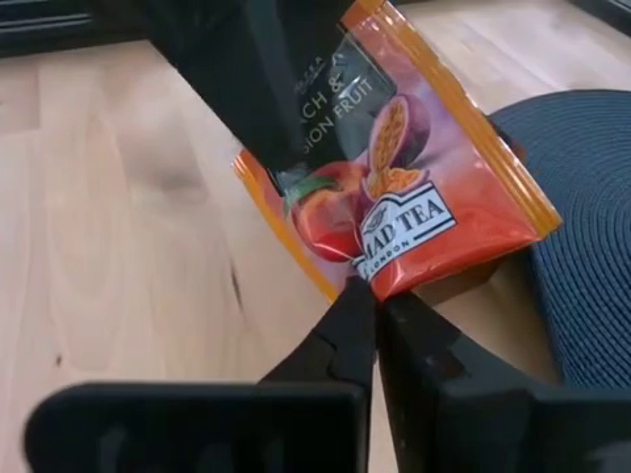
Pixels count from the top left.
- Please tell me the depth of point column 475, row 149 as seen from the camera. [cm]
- 9.2 centimeters
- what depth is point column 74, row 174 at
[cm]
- 28.2 centimeters
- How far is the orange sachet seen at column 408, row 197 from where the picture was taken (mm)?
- 97 millimeters
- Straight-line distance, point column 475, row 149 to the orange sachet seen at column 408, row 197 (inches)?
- 0.7 inches
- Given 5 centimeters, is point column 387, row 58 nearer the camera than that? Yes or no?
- No
